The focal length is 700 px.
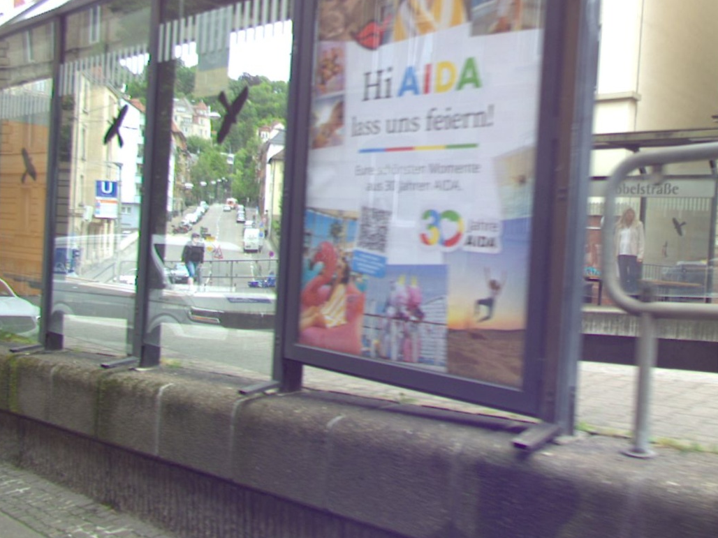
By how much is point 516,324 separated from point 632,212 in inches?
369

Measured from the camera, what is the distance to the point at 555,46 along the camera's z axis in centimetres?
219

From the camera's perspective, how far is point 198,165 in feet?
53.1

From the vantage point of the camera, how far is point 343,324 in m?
15.2

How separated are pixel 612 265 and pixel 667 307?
210 millimetres

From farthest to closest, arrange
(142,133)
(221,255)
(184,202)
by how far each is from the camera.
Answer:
(221,255) → (184,202) → (142,133)

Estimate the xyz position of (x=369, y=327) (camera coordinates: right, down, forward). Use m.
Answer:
(0.26, 1.19, 14.60)

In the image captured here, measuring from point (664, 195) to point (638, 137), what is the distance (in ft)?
0.63

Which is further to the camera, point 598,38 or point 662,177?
point 598,38

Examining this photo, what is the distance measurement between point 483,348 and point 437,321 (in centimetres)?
102

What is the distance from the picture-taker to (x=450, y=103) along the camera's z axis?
2.50 m

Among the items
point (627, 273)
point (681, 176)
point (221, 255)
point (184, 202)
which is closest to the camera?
point (681, 176)

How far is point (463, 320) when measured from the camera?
12.0m

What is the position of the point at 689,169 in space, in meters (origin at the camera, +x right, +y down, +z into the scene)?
(0.95, -0.28, 1.90)

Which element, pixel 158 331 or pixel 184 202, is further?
pixel 184 202

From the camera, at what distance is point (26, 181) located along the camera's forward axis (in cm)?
595

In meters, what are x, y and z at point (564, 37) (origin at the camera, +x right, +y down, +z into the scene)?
(0.65, -0.71, 2.11)

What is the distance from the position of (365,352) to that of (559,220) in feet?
41.6

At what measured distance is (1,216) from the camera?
5850 millimetres

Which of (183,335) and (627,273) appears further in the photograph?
(183,335)

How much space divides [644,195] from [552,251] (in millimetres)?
321

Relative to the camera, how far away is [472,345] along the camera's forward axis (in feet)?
41.9

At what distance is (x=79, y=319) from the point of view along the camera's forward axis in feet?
27.7
